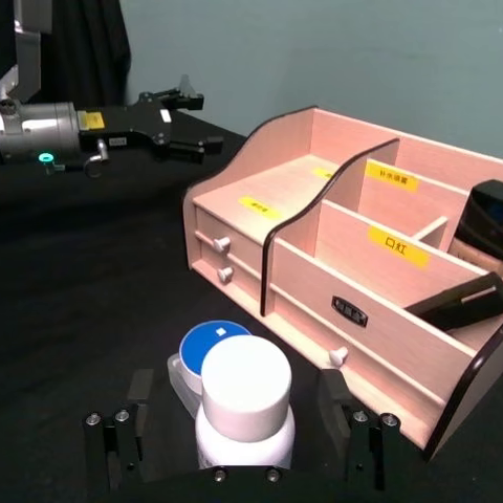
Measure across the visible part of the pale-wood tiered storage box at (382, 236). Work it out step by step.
Physical span ≈ 22.3 cm
Endpoints: (294, 346), (454, 147)
Span in the image = √((454 - 294)² + (346 - 147)²) = 255 px
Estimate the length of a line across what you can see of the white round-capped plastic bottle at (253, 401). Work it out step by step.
Physical span ≈ 3.4 cm
Endpoints: (202, 401), (288, 401)
Span in the image = 288 - 202 = 86 px
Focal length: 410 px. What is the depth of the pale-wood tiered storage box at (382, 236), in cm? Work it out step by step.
Distance from the camera = focal length · physical span / span in the image = 410 · 22.3 / 255 = 35.9 cm
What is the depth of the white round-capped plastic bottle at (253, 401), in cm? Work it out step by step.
Distance from the camera = focal length · physical span / span in the image = 410 · 3.4 / 86 = 16.2 cm
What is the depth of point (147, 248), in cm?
48.2
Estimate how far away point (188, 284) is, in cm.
42.8
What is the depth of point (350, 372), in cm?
32.1
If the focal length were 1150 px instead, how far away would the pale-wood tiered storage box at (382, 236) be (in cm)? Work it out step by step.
Distance from the camera = focal length · physical span / span in the image = 1150 · 22.3 / 255 = 100.6 cm
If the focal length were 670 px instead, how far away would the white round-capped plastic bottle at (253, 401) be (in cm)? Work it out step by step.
Distance from the camera = focal length · physical span / span in the image = 670 · 3.4 / 86 = 26.5 cm
